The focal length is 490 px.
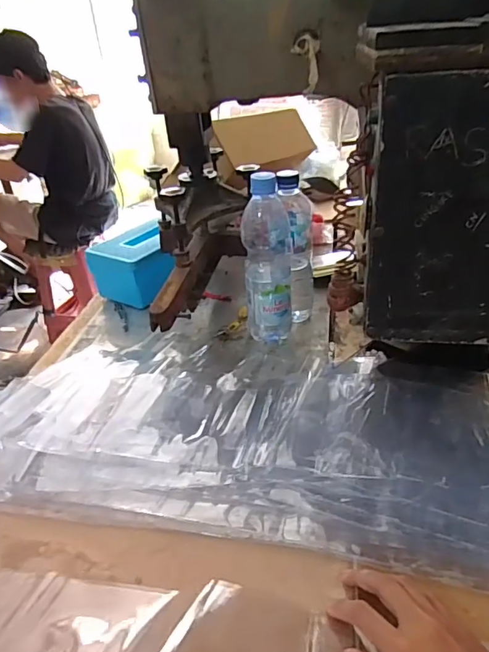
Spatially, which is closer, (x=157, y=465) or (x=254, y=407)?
(x=157, y=465)

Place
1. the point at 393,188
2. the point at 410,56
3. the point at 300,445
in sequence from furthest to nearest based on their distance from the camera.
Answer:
the point at 300,445 → the point at 393,188 → the point at 410,56

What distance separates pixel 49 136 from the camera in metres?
1.84

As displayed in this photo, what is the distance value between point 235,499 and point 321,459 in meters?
0.10

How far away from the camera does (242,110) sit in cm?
159.7

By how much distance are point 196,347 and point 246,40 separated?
0.42m

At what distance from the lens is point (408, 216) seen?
17.18 inches

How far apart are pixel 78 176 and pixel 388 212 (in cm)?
175.5

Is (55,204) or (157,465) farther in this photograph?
(55,204)

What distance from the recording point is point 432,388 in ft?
1.84

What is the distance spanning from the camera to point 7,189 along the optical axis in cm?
251.4

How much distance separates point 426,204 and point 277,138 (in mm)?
770

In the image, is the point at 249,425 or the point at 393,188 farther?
the point at 249,425

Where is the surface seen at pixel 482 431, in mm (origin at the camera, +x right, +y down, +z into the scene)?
(252, 112, 511)

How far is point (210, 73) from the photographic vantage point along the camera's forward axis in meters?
0.63

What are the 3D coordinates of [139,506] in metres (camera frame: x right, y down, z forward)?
(-0.103, 0.177, 0.479)

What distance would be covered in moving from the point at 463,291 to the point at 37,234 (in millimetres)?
1940

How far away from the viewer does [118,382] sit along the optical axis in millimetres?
649

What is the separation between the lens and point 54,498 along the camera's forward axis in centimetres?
49.8

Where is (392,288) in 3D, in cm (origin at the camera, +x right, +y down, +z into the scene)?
(14.6, -3.7, 47.7)

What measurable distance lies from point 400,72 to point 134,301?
572mm

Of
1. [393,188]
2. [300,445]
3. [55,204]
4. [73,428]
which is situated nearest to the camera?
[393,188]

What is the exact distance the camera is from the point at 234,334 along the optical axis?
2.476 ft
